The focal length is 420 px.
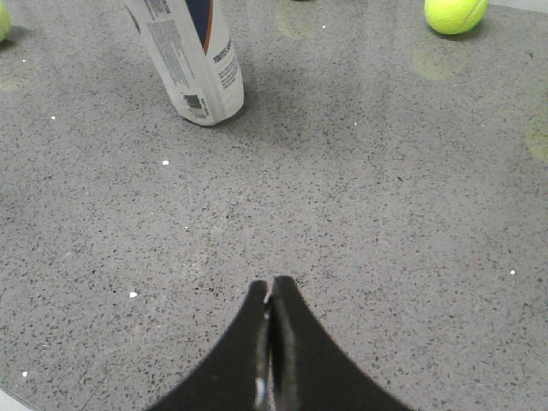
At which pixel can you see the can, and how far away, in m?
[193, 59], 0.363 m

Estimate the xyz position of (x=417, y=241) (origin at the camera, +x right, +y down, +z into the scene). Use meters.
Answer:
(0.112, 0.035, 0.324)

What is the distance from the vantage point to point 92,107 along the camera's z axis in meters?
0.449

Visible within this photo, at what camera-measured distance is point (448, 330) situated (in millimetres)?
279

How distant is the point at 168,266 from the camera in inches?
12.51

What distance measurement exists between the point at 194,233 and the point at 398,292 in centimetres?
16.0

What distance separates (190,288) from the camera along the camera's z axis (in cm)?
30.5

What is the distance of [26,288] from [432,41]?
49.3 centimetres

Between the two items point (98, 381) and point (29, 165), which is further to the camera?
point (29, 165)

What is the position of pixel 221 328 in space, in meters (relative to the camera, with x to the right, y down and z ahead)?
(-0.034, 0.089, 0.285)

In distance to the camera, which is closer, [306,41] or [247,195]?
[247,195]

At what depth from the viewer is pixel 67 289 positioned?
0.308 metres

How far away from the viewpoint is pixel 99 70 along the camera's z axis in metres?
0.494

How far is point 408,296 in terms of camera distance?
29.5 cm

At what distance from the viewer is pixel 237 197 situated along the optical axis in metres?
0.361

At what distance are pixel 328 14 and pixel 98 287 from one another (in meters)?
0.447

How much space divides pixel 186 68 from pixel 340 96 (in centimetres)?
16.8

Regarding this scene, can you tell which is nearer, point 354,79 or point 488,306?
point 488,306
